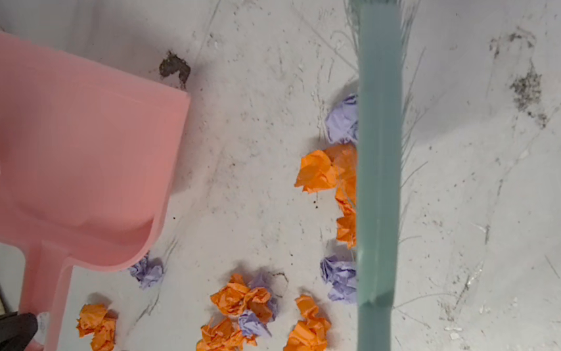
Query: Depth estimate for the surface at 85,29, please.
A: 42 cm
B: 60 cm
C: 86 cm
Result: A
Query: Is the surface at 479,217 more than 10 cm from where the picture was taken?
A: No
B: Yes
Result: B
Query: Work out how far the surface at 344,79 is from the camera's viewpoint.
A: 17 cm
B: 28 cm
C: 7 cm
D: 11 cm
Result: B
